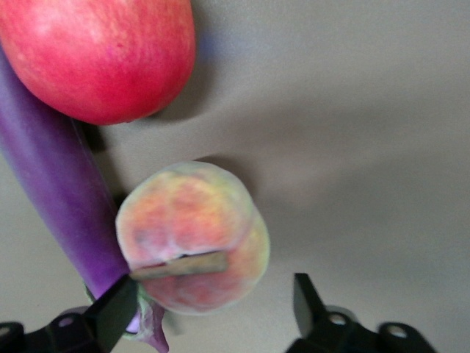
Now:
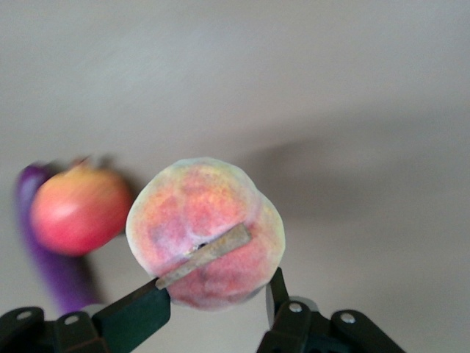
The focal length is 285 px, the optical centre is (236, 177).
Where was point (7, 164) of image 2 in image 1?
out of view
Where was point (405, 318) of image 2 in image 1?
out of view
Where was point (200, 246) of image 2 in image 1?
moved
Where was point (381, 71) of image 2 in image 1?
out of view
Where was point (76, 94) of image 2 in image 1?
out of view
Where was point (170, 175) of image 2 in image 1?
moved
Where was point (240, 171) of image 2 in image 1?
moved
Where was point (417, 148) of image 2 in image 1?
out of view
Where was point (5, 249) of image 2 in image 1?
out of view
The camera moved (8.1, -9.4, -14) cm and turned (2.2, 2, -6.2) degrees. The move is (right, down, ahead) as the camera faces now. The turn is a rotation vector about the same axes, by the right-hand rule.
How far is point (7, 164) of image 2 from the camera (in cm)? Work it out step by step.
Match in image 1: out of view, so can't triangulate
Depth by eye ~ 28.7 cm
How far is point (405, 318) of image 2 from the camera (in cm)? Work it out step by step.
Match in image 1: out of view, so can't triangulate
Depth by eye ~ 32.7 cm
